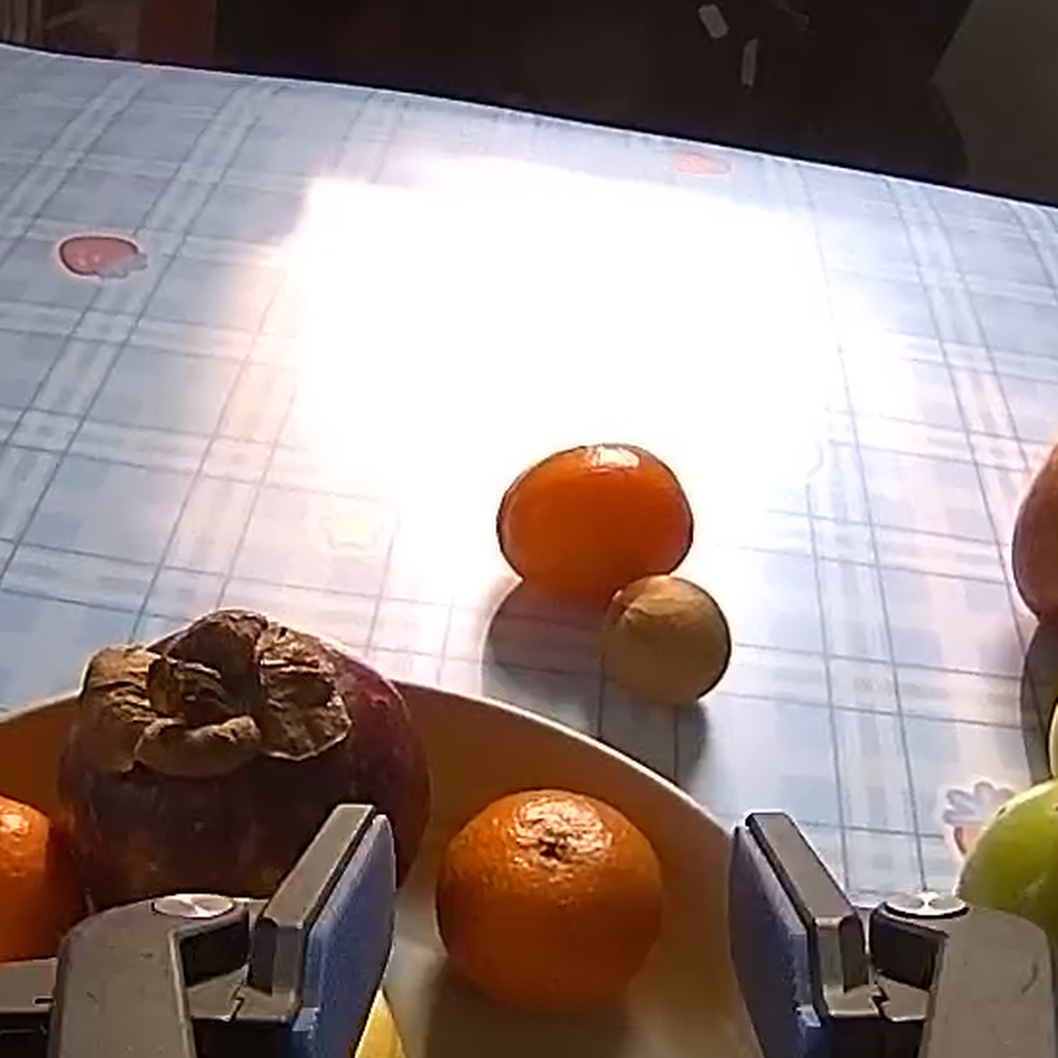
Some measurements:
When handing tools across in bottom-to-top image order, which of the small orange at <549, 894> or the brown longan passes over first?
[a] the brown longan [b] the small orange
b
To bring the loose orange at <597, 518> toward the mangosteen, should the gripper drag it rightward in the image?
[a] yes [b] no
b
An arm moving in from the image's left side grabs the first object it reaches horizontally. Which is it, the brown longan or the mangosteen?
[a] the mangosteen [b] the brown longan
a
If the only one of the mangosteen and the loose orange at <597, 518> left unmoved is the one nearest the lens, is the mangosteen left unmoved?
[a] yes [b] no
a
